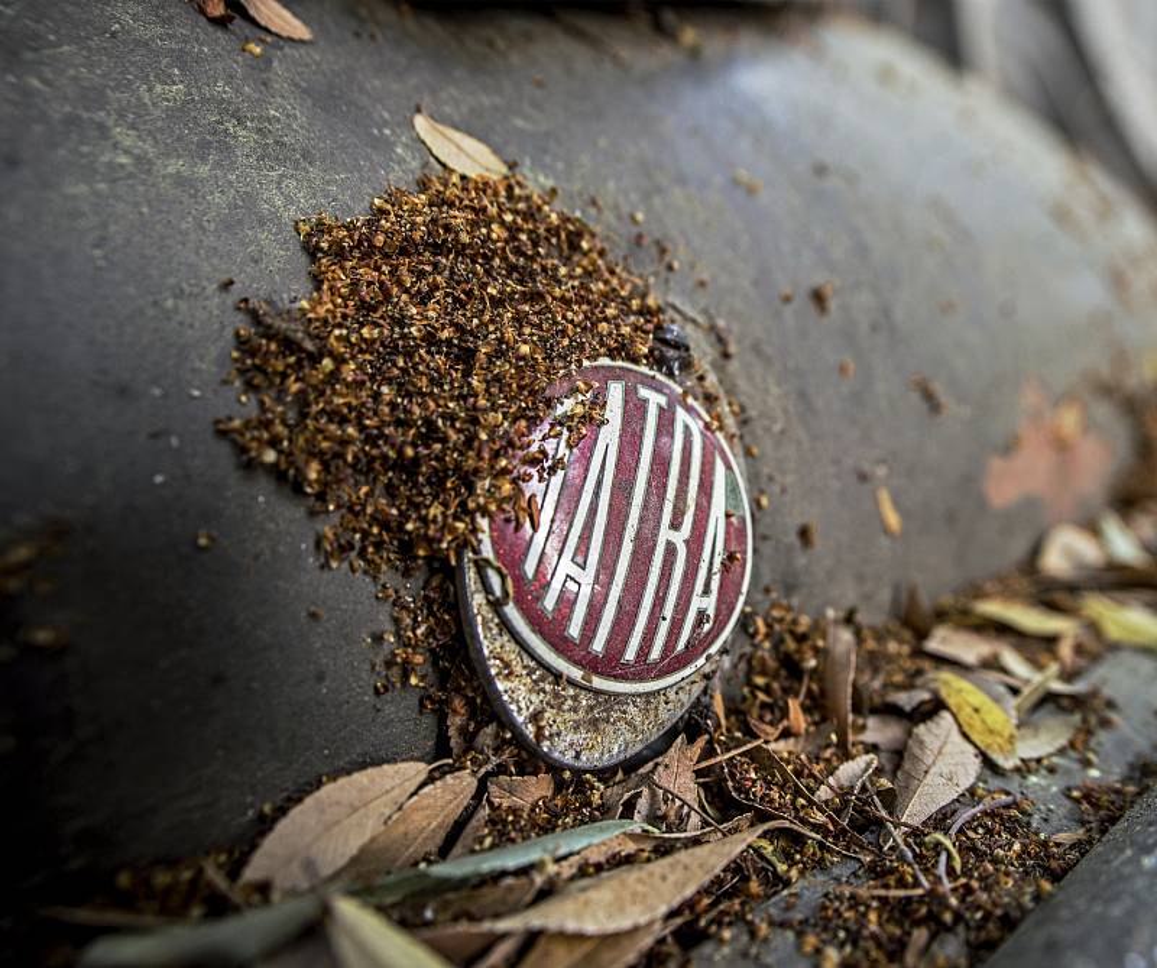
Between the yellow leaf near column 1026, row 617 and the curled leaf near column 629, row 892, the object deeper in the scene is the yellow leaf.
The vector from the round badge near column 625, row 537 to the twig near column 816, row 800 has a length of 2.2 in.
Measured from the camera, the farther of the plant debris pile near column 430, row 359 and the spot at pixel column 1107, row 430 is the spot at pixel column 1107, row 430.
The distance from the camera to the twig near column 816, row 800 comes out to 9.3 in.
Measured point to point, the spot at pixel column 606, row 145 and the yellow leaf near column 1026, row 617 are 6.0 in apart.
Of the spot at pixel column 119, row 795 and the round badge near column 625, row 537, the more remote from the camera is the round badge near column 625, row 537.
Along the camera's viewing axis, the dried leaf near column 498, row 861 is 7.9 in out.
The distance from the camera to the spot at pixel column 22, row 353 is 7.3 in.
